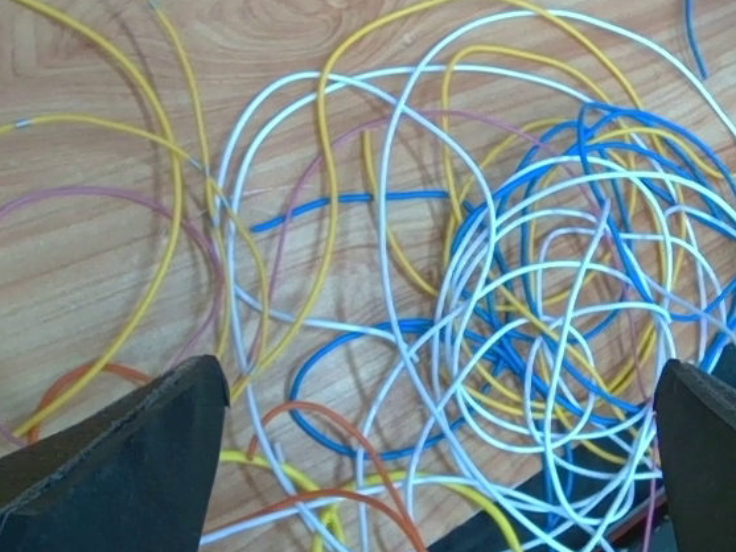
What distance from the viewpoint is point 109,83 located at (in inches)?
9.52

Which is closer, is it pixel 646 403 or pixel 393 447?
pixel 393 447

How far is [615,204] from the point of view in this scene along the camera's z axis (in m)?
0.299

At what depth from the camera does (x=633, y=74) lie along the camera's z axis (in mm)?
314

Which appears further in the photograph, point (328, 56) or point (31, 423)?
point (328, 56)

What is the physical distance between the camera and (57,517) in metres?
0.087

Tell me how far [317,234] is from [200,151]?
0.041 m

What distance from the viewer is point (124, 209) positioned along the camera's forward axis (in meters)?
0.238

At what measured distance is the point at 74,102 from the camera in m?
0.238

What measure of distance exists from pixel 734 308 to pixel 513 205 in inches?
3.94

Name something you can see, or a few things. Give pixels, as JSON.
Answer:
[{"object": "cables", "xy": [519, 312]}]

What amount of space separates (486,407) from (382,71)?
0.111 m

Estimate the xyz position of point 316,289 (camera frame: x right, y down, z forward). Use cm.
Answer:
(-1.4, 0.4, 25.1)

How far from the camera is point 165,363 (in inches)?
9.29

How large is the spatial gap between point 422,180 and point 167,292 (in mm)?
87

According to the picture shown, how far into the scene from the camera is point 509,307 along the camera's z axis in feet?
0.897

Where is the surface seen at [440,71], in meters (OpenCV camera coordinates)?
(0.024, -0.067, 0.281)

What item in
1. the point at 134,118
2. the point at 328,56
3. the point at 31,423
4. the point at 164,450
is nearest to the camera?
the point at 164,450
